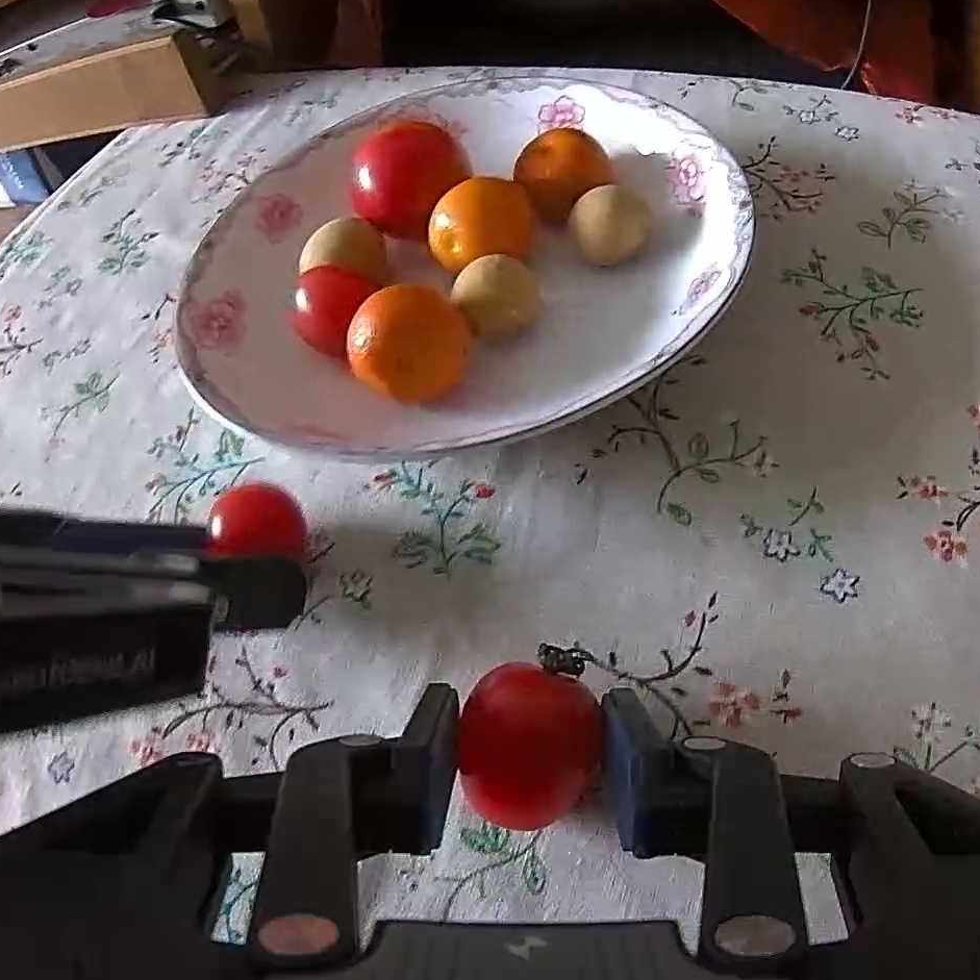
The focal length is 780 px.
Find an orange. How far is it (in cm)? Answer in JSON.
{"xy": [405, 340], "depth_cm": 20.1}
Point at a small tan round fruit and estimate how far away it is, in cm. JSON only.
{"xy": [498, 298], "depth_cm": 21.7}
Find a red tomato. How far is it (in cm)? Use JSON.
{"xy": [405, 166], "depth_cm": 23.4}
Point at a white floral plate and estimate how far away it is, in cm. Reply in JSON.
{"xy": [613, 326], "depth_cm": 22.5}
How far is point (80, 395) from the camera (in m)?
0.260
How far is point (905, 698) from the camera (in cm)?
16.2
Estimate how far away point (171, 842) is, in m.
0.067
